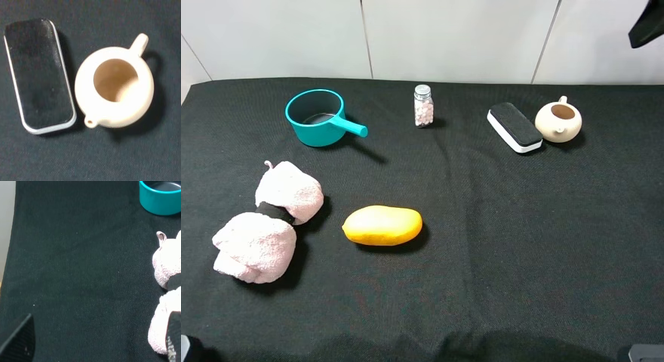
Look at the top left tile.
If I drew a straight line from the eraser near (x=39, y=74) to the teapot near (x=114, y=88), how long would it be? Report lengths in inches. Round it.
3 in
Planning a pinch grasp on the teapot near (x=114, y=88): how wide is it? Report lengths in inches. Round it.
3 in
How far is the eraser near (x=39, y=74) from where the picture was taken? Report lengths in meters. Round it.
0.37 m
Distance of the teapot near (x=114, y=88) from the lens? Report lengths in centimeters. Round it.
39 cm
